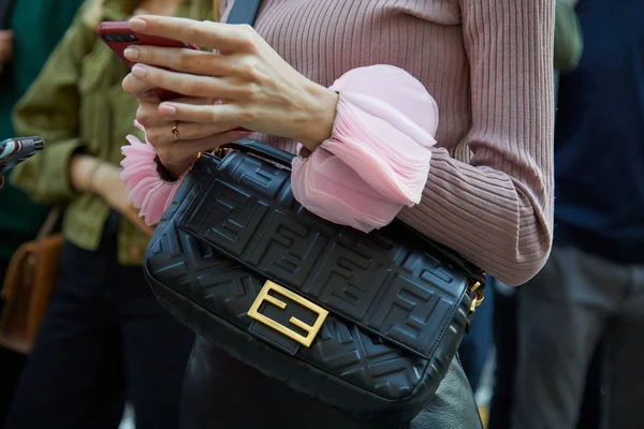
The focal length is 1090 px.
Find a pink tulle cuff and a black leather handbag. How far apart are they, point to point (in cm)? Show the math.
Pink tulle cuff: pixel (369, 149), depth ~ 80.5 cm
Black leather handbag: pixel (308, 287), depth ~ 83.9 cm
Gap in the image plane ~ 11.4 cm
Depth gap = 83.9 - 80.5 = 3.4 cm
Distance = sqrt(gap in the image plane**2 + depth gap**2) = sqrt(11.4**2 + 3.4**2) = 11.9 cm
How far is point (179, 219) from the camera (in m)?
0.869
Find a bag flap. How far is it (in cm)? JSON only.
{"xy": [326, 255], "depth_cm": 85.0}
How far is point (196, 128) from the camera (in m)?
0.801
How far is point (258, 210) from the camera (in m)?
0.862
